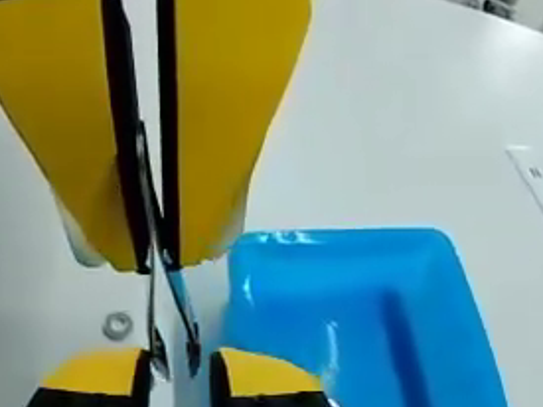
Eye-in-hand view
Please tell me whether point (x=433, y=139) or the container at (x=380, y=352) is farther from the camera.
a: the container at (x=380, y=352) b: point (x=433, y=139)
b
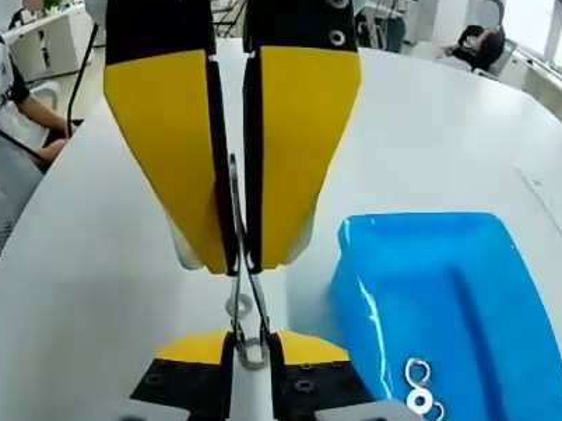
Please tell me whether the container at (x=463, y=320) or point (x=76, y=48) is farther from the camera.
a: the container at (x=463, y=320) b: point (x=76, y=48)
b
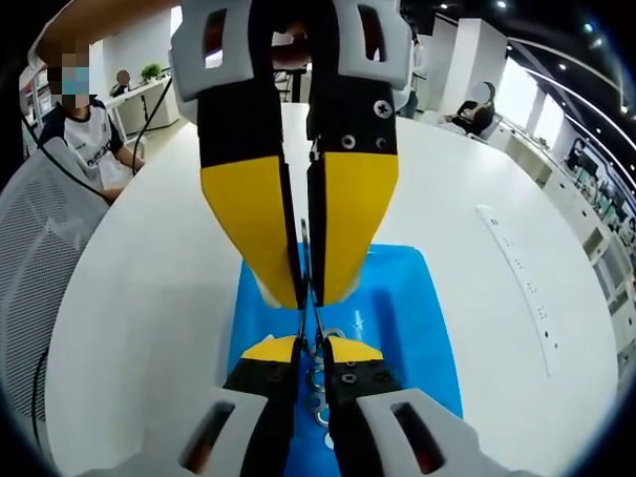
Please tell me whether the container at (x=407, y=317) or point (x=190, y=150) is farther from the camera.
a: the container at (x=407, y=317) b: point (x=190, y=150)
b
